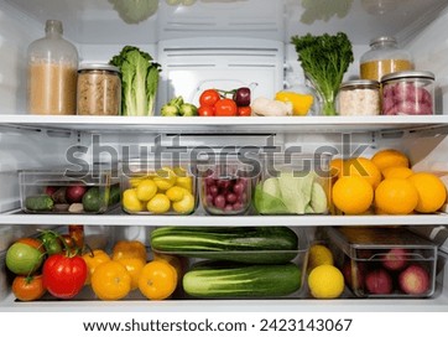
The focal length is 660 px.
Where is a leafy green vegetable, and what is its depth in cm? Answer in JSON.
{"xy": [324, 63], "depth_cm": 114.6}
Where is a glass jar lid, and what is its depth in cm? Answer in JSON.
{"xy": [409, 74], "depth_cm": 103.8}
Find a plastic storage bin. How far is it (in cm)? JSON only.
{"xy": [384, 262], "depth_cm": 107.6}
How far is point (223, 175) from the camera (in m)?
1.06
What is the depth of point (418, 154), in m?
1.19
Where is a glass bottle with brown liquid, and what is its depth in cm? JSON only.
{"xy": [52, 73], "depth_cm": 108.0}
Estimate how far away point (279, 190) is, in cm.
106.8
